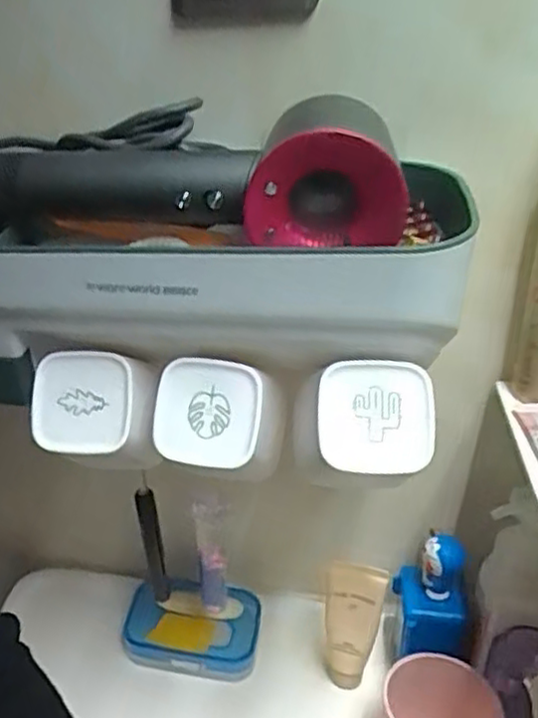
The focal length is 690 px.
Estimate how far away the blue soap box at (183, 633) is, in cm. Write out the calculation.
Edge pixels: (121, 631), (259, 631)
Real size: about 12.0 cm
Size in pixels = 259 - 121 = 138 px
Distance from the camera = focal length * real size / size in pixels = 690 * 12.0 / 138 = 60.0 cm
